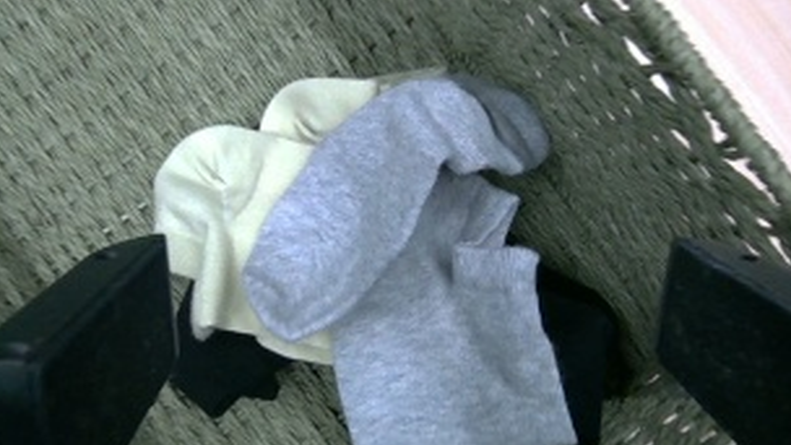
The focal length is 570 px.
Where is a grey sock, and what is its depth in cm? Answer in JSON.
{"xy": [342, 219], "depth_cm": 20.3}
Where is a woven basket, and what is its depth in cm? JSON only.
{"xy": [40, 42], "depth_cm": 25.5}
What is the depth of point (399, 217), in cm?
19.7
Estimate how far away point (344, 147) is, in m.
0.207
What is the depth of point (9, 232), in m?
0.251
